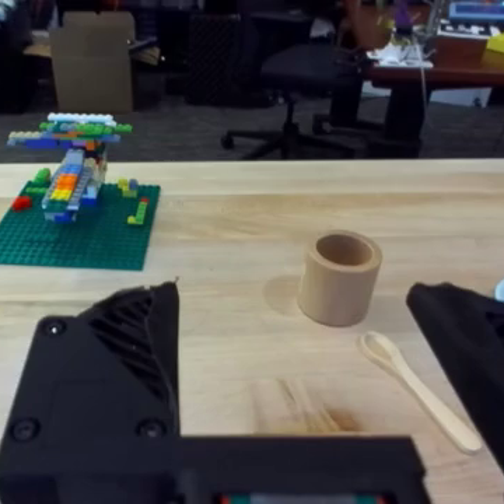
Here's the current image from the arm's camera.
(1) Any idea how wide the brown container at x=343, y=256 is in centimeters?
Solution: about 5.3 cm
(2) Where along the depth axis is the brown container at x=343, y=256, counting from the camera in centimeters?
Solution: about 42.8 cm
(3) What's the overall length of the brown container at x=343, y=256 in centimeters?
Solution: about 8.0 cm
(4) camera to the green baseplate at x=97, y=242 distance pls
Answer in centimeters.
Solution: about 50.5 cm
